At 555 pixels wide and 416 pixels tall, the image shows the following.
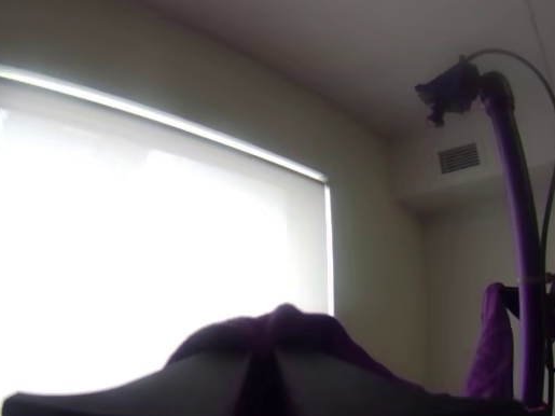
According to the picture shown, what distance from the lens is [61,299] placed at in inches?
29.83

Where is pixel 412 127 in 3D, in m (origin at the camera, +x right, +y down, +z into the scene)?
(0.737, -0.451, 1.920)

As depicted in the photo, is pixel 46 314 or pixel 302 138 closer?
pixel 46 314

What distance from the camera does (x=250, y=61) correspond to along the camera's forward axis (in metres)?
1.42

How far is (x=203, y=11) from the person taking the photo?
1.16 m

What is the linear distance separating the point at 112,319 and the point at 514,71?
1853 millimetres

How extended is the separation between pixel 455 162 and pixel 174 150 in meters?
1.43

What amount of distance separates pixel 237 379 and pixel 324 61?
154.9 cm

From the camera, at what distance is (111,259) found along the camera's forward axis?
0.88m

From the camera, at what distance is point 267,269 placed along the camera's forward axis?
4.060 feet

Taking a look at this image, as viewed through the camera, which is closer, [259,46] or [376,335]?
[259,46]

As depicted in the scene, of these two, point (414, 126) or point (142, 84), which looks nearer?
point (142, 84)

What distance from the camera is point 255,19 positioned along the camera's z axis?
1219 mm

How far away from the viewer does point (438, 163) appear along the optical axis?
1.86 metres

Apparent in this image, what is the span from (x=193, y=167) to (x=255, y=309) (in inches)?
19.40

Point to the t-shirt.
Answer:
(347, 350)

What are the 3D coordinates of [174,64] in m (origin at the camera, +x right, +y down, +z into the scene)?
(-0.337, -0.486, 1.143)

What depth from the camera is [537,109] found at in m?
1.43
